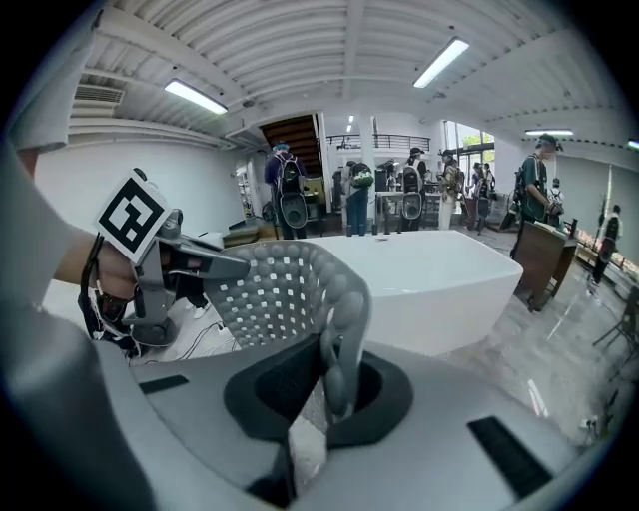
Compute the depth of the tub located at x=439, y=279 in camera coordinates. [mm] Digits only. 544
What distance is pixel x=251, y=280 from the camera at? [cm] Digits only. 21.4
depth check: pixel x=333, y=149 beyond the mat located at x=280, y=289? yes
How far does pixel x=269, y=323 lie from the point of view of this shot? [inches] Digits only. 8.2
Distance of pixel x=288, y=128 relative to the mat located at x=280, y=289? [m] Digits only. 4.231
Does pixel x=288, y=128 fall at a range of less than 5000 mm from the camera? yes
